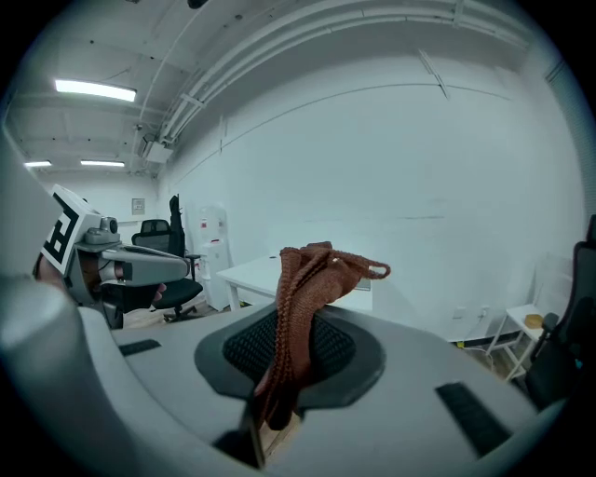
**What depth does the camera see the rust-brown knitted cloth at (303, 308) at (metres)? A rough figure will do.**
0.08 metres.

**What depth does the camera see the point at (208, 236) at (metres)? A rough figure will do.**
1.58 metres.

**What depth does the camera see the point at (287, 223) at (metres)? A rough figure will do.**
1.27 metres.

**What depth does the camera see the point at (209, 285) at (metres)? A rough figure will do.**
1.56 metres.

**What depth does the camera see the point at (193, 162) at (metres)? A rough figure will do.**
2.14 metres.

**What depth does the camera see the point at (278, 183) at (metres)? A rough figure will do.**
1.28 metres.

